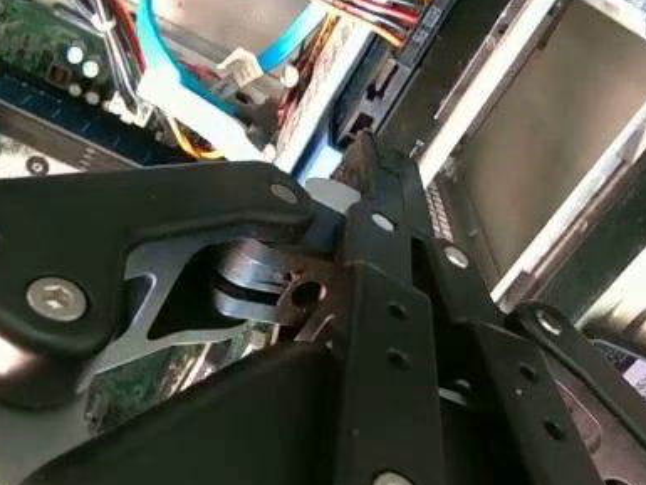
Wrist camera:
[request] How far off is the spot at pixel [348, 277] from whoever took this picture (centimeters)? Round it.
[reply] 10 cm.
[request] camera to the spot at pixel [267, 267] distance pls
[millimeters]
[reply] 112 mm.
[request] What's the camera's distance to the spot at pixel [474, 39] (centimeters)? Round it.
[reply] 19 cm.
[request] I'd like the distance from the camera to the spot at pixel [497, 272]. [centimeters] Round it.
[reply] 27 cm.
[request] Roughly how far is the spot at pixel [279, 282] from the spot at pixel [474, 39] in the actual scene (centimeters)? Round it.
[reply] 11 cm.
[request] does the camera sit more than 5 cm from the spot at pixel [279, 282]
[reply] Yep.
